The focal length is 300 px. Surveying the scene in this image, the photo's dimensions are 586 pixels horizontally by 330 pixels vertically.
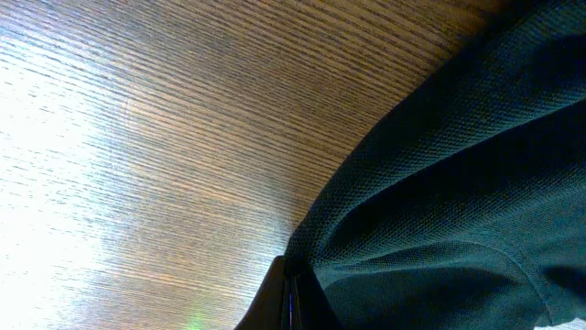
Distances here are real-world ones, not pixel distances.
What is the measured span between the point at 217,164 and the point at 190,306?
105mm

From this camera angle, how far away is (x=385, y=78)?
4.29 inches

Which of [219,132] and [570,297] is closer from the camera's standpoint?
[219,132]

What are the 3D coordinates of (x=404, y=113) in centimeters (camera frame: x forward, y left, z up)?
(11.2, -4.1, 2.0)

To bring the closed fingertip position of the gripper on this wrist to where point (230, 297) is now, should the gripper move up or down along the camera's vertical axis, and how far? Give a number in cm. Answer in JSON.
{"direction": "down", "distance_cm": 4.4}

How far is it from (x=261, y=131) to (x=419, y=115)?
2.36 inches

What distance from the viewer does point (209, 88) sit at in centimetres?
10.8

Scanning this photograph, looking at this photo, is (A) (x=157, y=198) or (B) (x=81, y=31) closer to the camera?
(B) (x=81, y=31)

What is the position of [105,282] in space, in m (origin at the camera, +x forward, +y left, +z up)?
(0.164, 0.105, -0.065)

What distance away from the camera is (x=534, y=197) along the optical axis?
0.402 ft

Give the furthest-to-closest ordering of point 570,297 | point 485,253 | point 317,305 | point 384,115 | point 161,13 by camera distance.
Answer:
point 570,297
point 485,253
point 384,115
point 161,13
point 317,305

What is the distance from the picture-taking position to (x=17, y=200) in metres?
0.132

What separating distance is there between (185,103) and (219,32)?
0.095 feet

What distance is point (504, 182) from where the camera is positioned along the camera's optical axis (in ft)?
0.394

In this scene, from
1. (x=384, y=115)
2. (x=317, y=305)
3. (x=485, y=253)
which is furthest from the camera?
(x=485, y=253)

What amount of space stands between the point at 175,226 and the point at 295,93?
87 millimetres

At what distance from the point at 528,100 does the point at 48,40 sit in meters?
0.166

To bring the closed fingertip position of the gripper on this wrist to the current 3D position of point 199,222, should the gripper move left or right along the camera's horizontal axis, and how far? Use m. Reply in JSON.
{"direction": "left", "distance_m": 0.045}

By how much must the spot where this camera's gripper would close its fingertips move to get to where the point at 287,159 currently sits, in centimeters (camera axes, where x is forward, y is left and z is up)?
(3.1, 0.2, 3.6)

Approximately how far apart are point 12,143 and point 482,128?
0.179m

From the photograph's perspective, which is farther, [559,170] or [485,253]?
[485,253]

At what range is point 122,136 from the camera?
0.384 feet

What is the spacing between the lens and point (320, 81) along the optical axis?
0.109 meters

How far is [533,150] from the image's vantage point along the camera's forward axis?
0.119 meters

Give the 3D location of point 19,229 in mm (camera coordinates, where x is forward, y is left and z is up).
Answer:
(141, 132, -31)

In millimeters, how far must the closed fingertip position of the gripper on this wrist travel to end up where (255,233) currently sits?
56

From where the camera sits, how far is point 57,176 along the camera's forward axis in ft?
0.414
